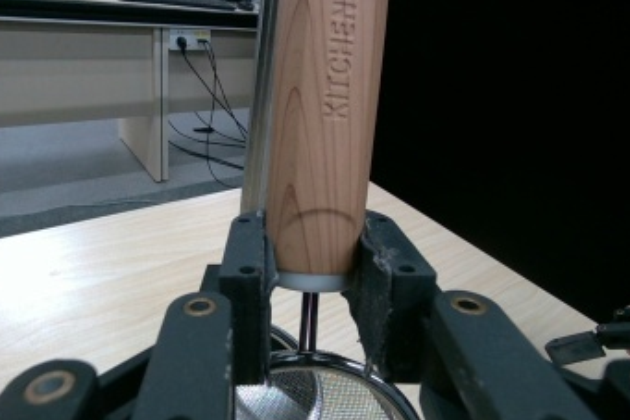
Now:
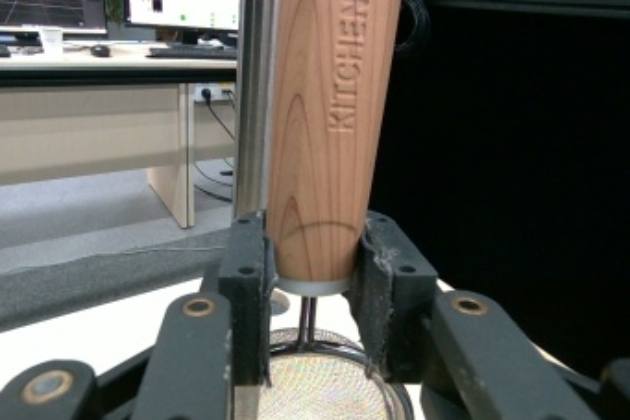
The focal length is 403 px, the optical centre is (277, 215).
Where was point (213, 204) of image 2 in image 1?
[186, 159]
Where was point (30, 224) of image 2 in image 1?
out of view
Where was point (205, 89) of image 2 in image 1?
[181, 38]
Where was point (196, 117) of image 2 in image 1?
[171, 67]
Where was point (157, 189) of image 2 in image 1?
[130, 143]
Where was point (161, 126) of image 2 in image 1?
[135, 75]
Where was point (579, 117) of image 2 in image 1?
[541, 69]
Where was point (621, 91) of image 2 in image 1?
[579, 45]
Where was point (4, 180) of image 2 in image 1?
out of view
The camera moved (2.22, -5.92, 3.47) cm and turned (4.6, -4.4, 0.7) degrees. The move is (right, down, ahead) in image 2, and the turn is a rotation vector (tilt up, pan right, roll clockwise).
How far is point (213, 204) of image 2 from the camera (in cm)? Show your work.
Match in image 1: (186, 159)
Lens distortion: small
With the camera's turn undone = (186, 159) rotated by (-4.6, 4.4, -0.7) degrees = (218, 193)
Disparity in y = 193 - 204 = -11 px
Pixels from centre = 193 - 215 = -22 px
Depth = (focal length * move down - pixels from centre * move ahead) / disparity = (403 * (-5.92) - (-22) * 3.47) / (-11) = (-2385.76 - (-76.34)) / (-11) = -2309.42 / (-11) = 209.9 cm
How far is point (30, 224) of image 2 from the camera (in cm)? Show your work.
Match in image 1: out of view, so can't triangulate
Depth ≈ 176.7 cm
